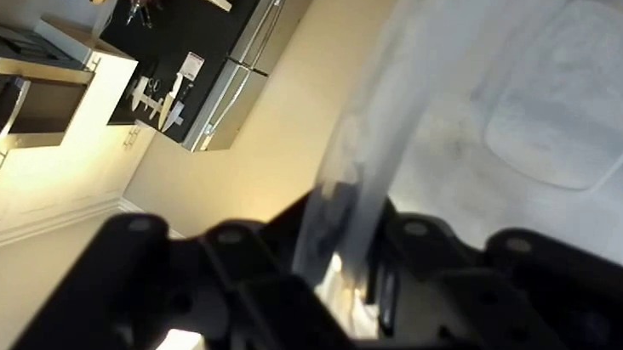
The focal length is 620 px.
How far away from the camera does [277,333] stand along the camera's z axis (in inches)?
3.47

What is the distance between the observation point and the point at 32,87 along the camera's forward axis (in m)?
2.195

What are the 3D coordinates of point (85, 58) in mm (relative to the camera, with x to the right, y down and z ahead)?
(-982, -510, 2601)

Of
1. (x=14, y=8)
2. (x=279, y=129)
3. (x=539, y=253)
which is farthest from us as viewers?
(x=279, y=129)

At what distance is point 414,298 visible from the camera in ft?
0.377

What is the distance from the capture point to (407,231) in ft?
0.425

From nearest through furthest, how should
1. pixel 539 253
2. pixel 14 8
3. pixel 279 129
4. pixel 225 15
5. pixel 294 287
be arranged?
pixel 294 287, pixel 539 253, pixel 14 8, pixel 225 15, pixel 279 129

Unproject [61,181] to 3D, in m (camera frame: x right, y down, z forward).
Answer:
(-1.204, 0.033, 2.890)

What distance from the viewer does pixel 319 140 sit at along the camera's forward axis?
3571 mm

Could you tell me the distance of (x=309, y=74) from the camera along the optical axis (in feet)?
11.693

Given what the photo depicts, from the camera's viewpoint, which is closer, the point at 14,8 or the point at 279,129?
the point at 14,8

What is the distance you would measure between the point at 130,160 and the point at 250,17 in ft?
3.838

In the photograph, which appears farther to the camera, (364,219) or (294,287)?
(364,219)

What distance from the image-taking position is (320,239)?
0.432 ft

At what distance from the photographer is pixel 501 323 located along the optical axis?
9.4 cm

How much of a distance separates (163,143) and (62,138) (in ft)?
3.545

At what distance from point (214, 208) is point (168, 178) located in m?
0.335

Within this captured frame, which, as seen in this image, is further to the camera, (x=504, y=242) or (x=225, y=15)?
(x=225, y=15)

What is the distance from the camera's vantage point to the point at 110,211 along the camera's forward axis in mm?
3631

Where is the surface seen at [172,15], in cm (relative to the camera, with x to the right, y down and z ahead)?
(-68.9, -79.3, 300.9)

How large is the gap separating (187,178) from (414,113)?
11.910ft

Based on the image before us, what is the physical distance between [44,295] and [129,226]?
2.641 meters

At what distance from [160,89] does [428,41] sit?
10.094 feet
